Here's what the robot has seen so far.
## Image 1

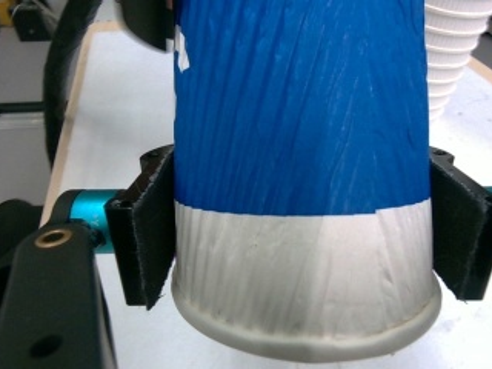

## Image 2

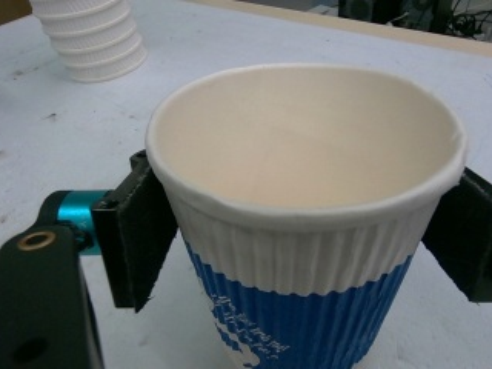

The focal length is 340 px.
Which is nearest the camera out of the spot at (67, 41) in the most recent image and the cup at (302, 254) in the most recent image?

the cup at (302, 254) in the most recent image

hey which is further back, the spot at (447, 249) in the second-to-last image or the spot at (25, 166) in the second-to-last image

the spot at (25, 166) in the second-to-last image

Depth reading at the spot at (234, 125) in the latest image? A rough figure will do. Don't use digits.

ten centimetres

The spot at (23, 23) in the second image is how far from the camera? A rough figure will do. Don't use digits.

forty-eight centimetres

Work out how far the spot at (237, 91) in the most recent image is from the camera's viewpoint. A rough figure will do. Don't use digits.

ten centimetres

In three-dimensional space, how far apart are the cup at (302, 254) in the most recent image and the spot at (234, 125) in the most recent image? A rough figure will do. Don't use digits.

six centimetres

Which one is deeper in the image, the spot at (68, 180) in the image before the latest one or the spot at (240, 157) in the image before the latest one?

the spot at (68, 180) in the image before the latest one

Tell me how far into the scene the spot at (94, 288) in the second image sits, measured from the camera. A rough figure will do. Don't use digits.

seventeen centimetres

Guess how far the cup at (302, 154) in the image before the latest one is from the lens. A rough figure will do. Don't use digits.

seven centimetres

